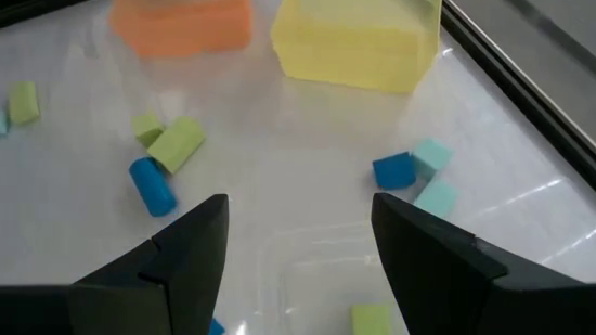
Distance the end effector must still advance to draw level with the yellow-green block at (x=175, y=145) in mm? Roughly is fine. Leave out the unit.
275
how far do I still have to push forward to be even with the yellow bin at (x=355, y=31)
Report lengths in mm. Roughly is fine. Leave out the unit.
411
fingertips to the blue block at (x=145, y=175), forward component along the gripper's axis only in mm? Roughly is fine. Leave out the unit.
249
How far should the fingers shift up or down, in the wrist frame, to be in line with the yellow bin in mm? Roughly is fine. Leave out the unit. Count up as positive.
42
distance left right from fingers to the yellow bin in mm? Roughly is fine. Leave out the unit. Positive means right.
98
Give the horizontal offset in the image from the fingertips to the blue block at (x=145, y=175). Report lengths in mm. Roughly is fine. Leave out the unit. Count right as positive.
-150
